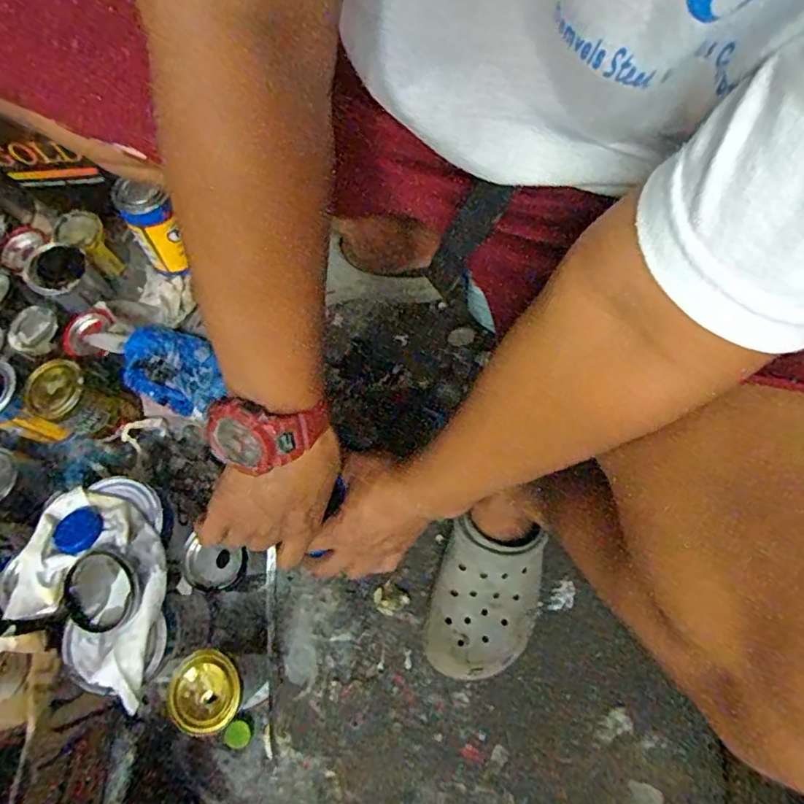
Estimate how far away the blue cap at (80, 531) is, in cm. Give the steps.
Endpoints: (55, 548), (101, 516)
Real span ≈ 5.9 cm
Span in pixels = √((101 - 55)² + (548 - 516)²) = 56 px
Focal length ≈ 550 px
Distance from the camera = focal length × real span / span in pixels = 550 × 5.9 / 56 = 57.9 cm
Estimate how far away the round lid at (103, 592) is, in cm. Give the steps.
Endpoints: (99, 550), (99, 633)
Real span ≈ 8.3 cm
Span in pixels = 633 - 550 = 83 px
Distance from the camera = focal length × real span / span in pixels = 550 × 8.3 / 83 = 55.0 cm
